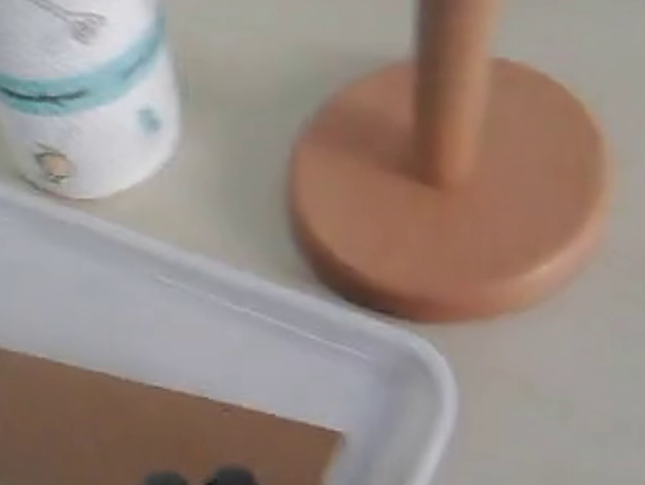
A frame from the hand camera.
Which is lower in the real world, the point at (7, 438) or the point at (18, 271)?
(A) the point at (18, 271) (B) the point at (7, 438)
A
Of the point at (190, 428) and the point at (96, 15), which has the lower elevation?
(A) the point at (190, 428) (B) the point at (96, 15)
A
